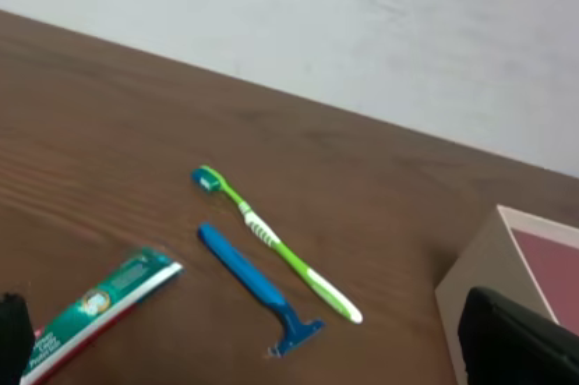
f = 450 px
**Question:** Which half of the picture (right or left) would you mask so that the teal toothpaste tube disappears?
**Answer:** left

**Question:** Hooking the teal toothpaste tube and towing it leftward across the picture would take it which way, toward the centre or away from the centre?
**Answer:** away from the centre

